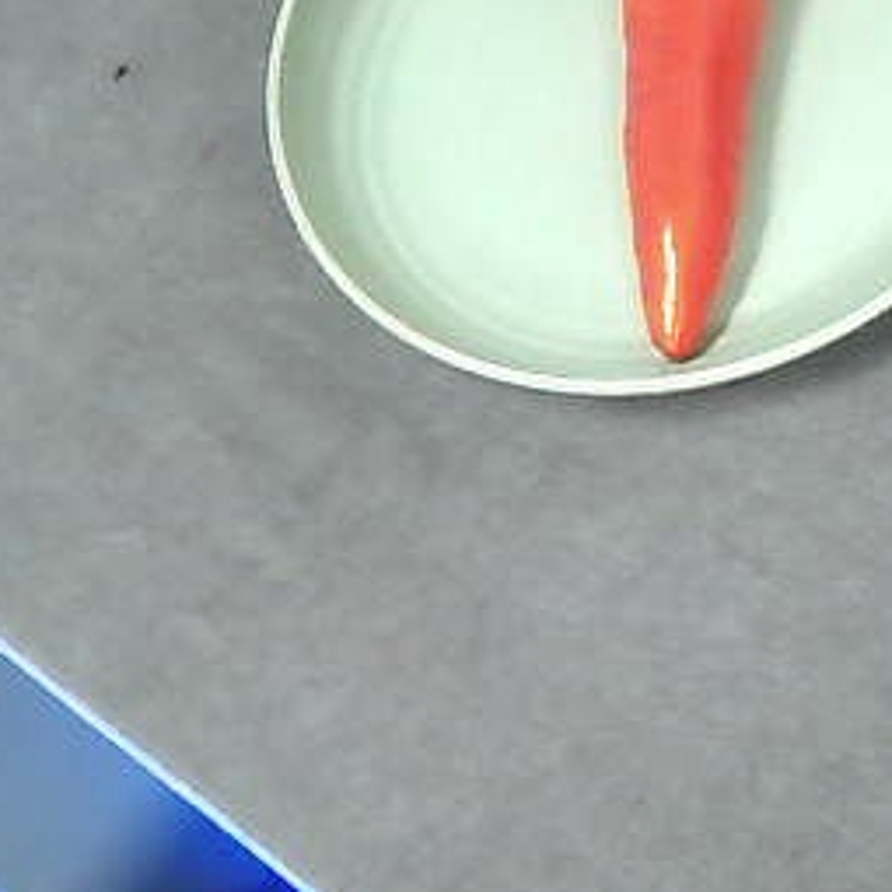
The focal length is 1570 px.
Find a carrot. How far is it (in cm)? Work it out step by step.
Pixel: (694, 64)
Endpoints: (626, 89), (755, 96)
Span in pixels = sqrt((755 - 626)**2 + (96 - 89)**2) = 129 px
Physical span ~ 3.2 cm
Depth = focal length * physical span / span in pixels = 1570 * 3.2 / 129 = 38.9 cm
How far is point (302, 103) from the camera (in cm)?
42.2
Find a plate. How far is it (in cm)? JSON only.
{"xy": [442, 71], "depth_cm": 43.1}
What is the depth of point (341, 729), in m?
0.390
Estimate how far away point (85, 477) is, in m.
0.427
